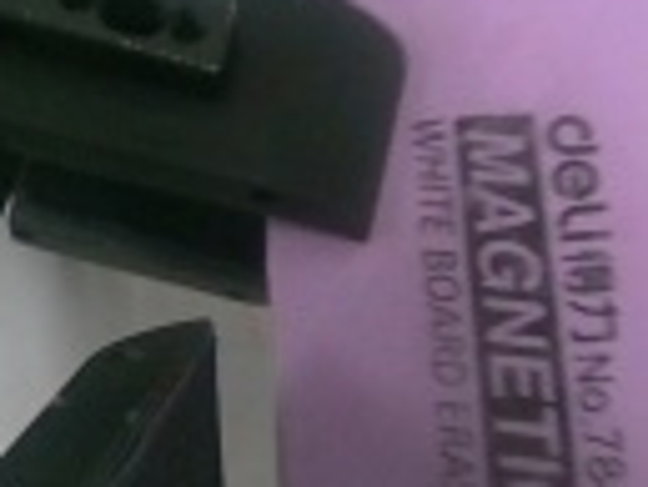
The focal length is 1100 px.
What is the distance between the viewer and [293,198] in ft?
0.358

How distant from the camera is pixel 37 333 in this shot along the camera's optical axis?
0.203 metres

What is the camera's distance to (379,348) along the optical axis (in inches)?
4.40

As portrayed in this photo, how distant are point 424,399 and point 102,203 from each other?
0.154ft

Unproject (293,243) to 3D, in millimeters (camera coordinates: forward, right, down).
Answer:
(116, -3, 0)

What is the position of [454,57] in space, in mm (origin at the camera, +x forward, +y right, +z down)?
(121, 15, -20)

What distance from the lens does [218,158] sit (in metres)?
0.108

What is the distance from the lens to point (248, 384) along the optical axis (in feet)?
0.621

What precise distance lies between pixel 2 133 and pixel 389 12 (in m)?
0.044

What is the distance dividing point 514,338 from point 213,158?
0.035m

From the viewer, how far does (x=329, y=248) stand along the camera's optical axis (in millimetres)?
115

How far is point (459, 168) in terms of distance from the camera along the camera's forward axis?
4.59 inches

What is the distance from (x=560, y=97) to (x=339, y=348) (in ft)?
0.119

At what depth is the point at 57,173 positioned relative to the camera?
0.133m

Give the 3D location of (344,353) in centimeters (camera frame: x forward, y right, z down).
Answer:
(11.2, 0.2, 1.1)

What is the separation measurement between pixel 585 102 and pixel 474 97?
0.012 metres

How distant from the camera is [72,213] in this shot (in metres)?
0.133

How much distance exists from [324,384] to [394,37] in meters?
0.036
